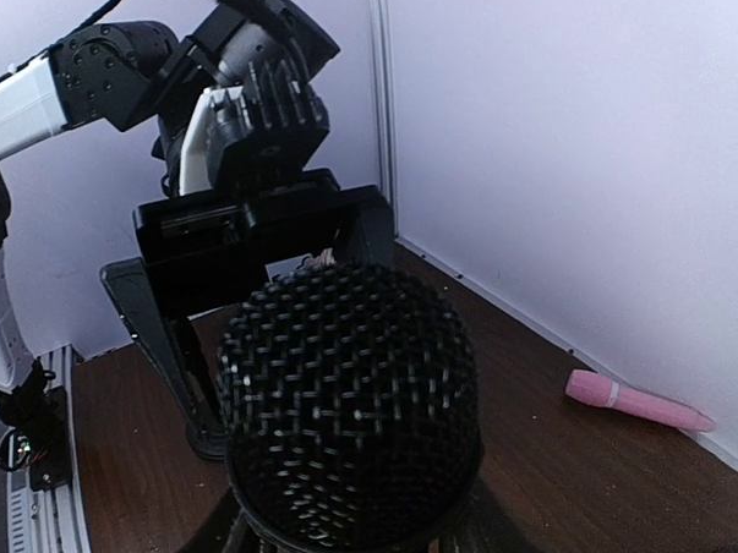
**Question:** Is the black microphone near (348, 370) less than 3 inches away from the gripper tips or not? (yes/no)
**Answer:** yes

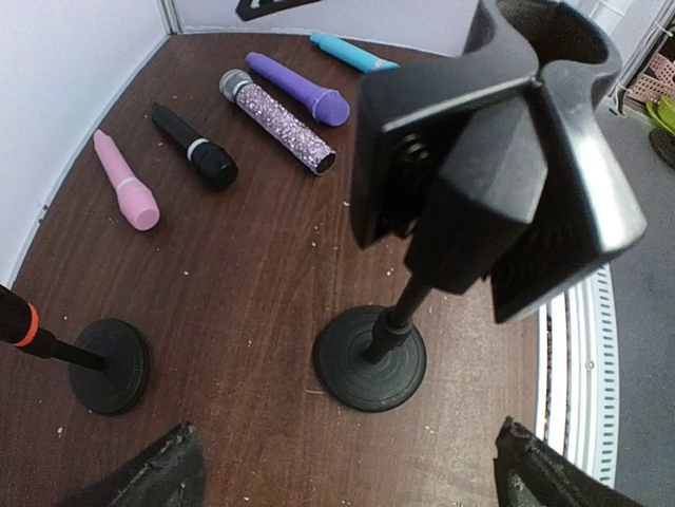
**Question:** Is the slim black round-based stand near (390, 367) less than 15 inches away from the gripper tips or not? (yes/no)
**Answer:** yes

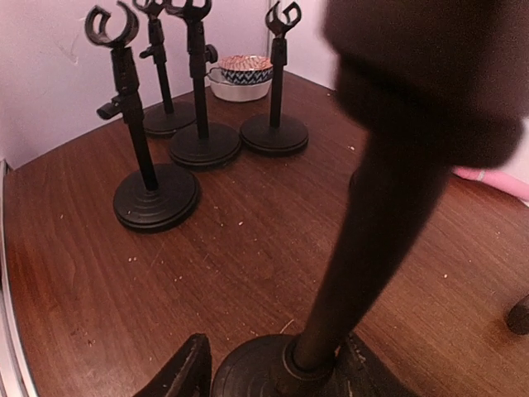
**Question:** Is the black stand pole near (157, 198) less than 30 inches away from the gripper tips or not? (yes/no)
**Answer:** yes

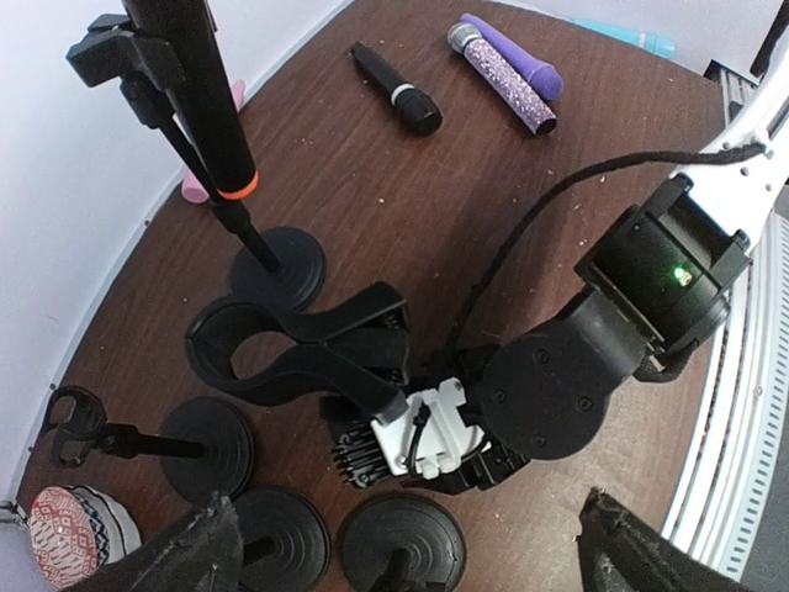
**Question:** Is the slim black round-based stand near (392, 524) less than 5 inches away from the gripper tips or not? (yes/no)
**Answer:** no

